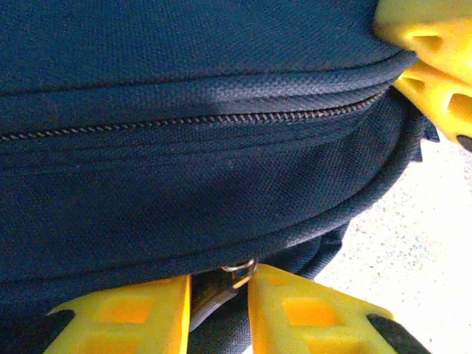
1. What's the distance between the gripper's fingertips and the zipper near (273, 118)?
~53 mm
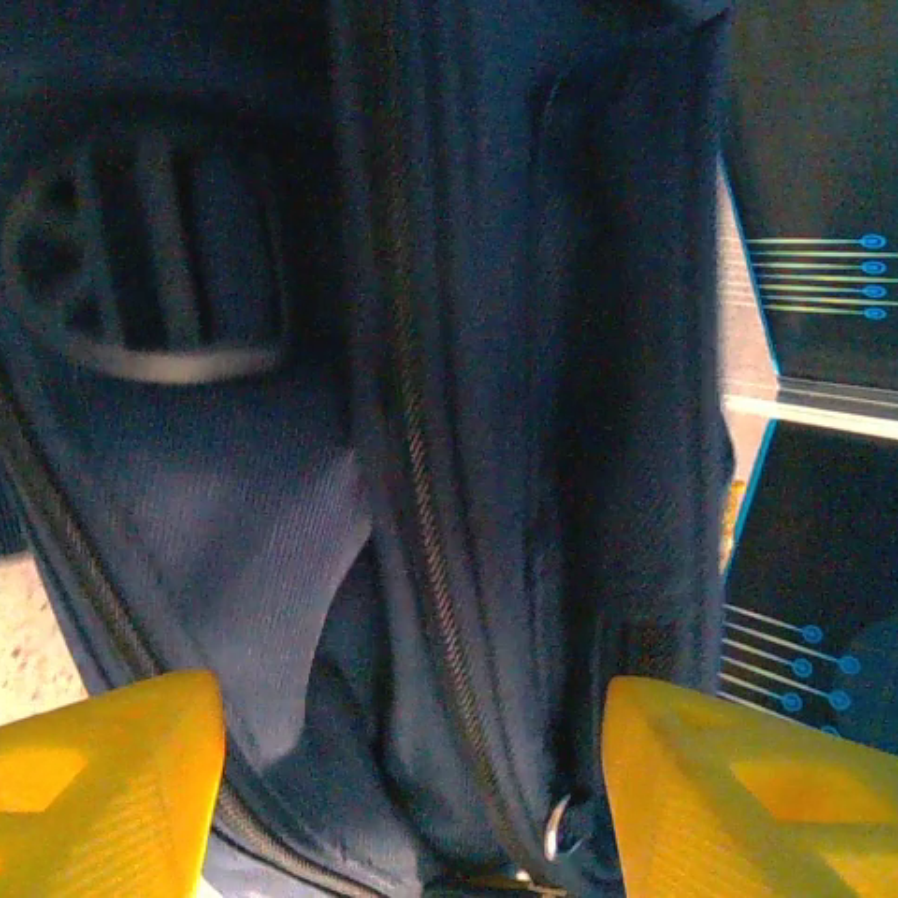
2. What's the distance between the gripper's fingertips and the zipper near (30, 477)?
~72 mm
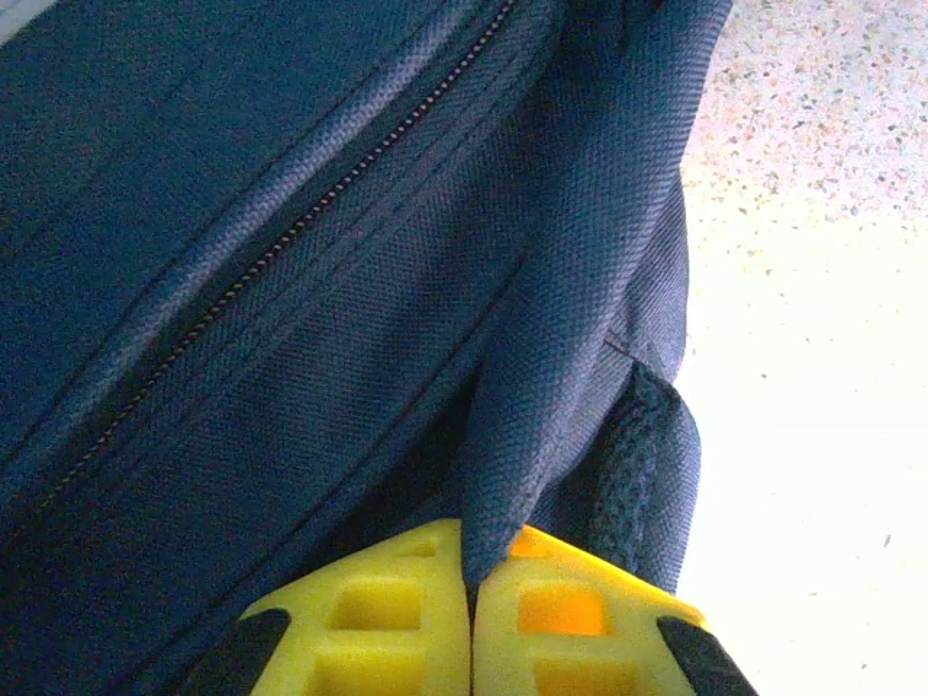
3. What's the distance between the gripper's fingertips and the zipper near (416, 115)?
~78 mm
